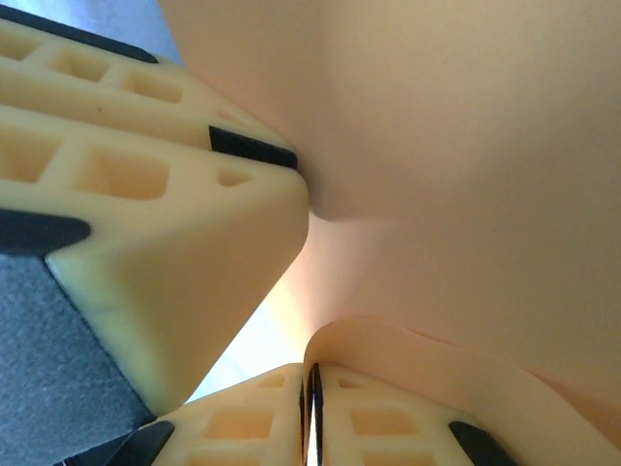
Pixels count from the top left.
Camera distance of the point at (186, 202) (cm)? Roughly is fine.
around 5 cm
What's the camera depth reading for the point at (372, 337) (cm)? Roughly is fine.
around 7 cm
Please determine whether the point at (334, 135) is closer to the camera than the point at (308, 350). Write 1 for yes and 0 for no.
1
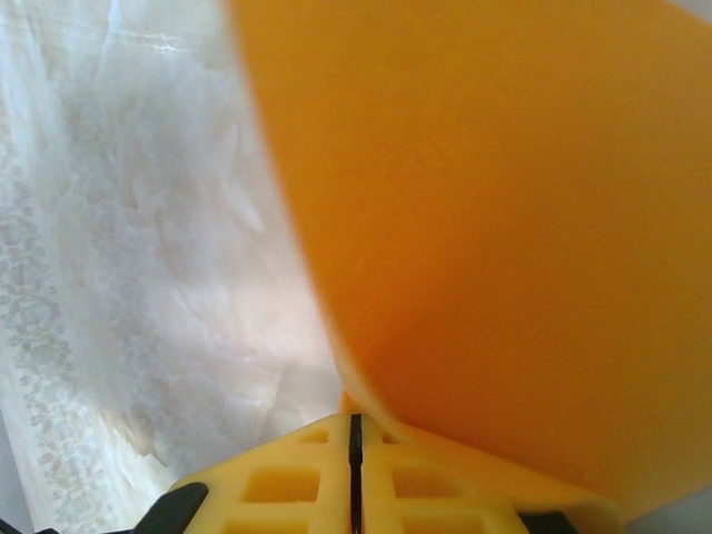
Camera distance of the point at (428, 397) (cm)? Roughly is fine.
around 8 cm
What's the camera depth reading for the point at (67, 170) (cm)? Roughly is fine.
around 19 cm
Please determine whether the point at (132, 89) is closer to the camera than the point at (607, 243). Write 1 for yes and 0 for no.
0
